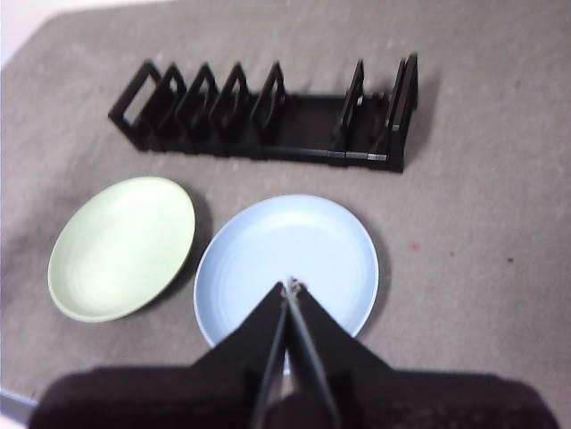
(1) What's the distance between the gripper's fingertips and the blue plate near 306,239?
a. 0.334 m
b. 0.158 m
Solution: a
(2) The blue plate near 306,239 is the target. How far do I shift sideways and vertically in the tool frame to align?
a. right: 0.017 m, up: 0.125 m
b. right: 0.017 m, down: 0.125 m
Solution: b
